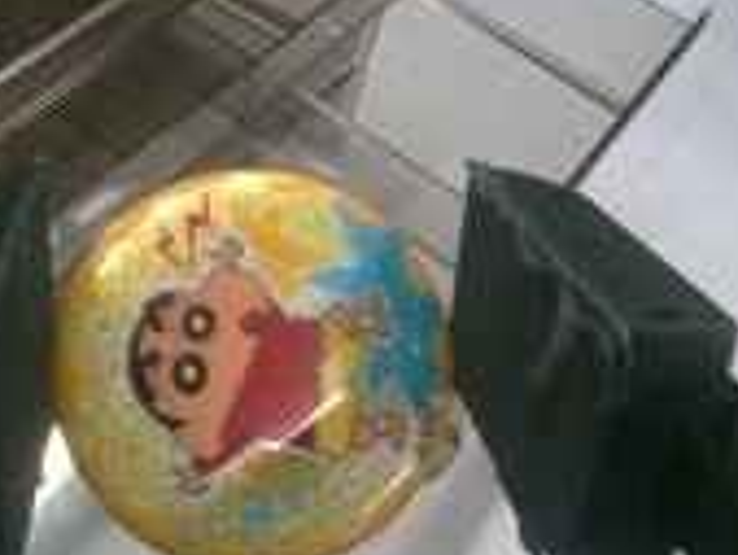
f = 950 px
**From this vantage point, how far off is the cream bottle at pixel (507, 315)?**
No cream bottle in view

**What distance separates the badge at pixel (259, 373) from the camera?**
9.3 cm

